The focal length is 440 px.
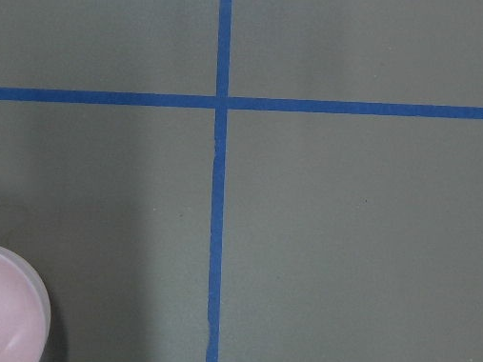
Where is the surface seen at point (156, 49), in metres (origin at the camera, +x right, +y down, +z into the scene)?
(-0.069, -0.107, 0.351)

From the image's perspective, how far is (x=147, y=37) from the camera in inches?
13.77

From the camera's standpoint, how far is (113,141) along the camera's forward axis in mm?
354

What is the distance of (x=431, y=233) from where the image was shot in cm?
38.0

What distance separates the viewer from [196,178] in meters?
0.36

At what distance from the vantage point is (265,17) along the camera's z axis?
0.35 meters

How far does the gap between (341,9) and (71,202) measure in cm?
27.2

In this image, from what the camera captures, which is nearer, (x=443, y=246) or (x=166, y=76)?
(x=166, y=76)

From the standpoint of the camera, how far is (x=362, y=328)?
15.03 inches

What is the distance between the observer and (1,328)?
1.173 ft

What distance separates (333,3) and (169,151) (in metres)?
0.18

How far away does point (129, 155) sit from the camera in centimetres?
35.6

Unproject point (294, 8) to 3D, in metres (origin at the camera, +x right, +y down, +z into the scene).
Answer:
(0.044, -0.142, 0.356)

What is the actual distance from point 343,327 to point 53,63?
32.4 centimetres

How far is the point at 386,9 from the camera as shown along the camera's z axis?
1.188 feet

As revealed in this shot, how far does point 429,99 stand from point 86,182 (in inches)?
11.55

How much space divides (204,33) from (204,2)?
24 millimetres

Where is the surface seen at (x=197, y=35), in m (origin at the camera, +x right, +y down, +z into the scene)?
(-0.036, -0.118, 0.353)

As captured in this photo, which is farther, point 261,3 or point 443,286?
point 443,286

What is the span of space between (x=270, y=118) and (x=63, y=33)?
0.18 metres
